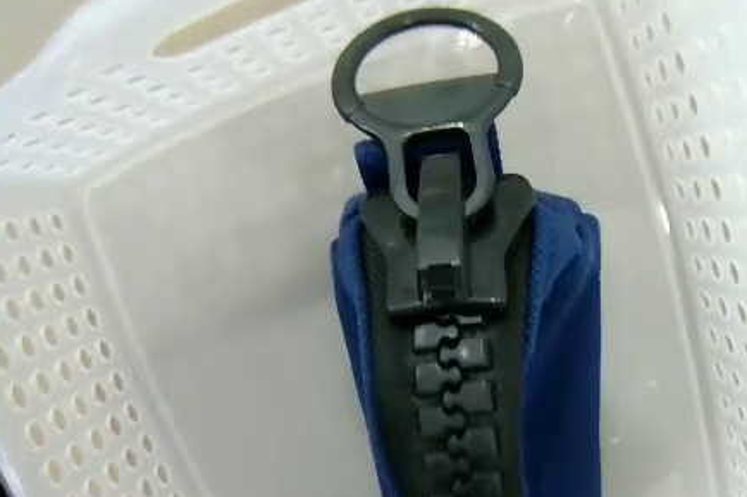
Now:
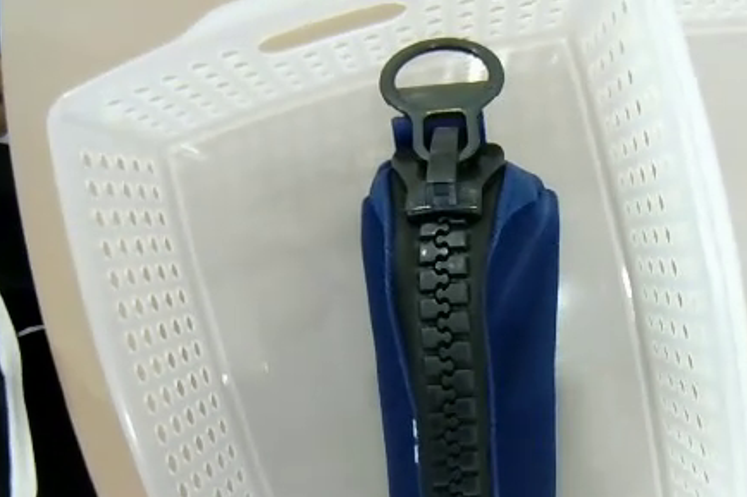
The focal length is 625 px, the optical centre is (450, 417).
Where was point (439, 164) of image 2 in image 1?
[434, 223]
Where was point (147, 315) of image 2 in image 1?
[71, 428]
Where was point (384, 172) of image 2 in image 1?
[352, 224]
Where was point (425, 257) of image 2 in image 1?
[426, 384]
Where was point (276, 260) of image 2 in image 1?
[229, 322]
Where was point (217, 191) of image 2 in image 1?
[145, 239]
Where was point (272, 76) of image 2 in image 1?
[189, 84]
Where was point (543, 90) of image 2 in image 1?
[564, 65]
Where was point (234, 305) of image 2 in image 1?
[186, 382]
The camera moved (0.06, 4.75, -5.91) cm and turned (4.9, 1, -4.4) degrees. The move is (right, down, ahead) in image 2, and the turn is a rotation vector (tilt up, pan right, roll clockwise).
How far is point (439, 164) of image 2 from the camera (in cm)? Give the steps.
Same point in image 1: (434, 223)
Lens distortion: too large to triangulate
Depth by eye ≈ 17.1 cm
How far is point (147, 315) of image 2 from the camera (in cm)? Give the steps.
Same point in image 1: (71, 428)
Lens distortion: too large to triangulate
Depth by eye ≈ 22.0 cm
